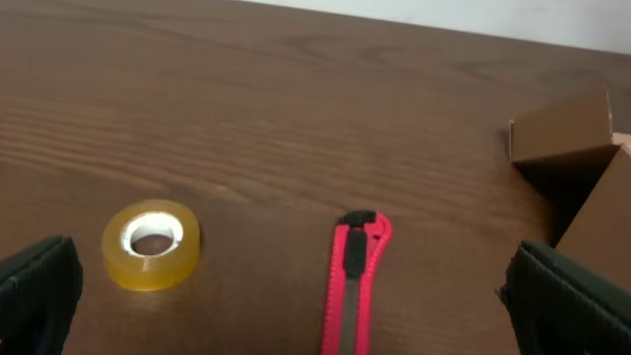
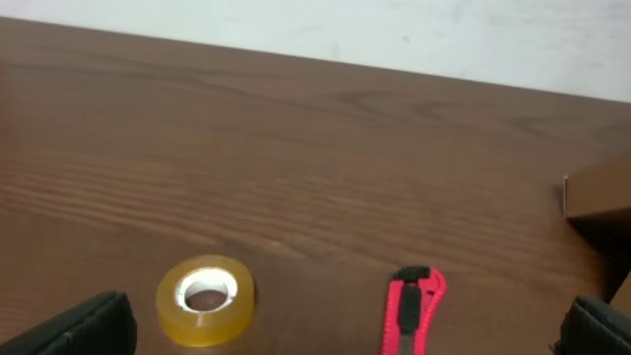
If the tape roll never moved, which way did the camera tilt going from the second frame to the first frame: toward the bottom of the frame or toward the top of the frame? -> toward the bottom of the frame
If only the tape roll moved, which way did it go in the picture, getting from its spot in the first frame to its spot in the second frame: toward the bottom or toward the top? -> toward the bottom
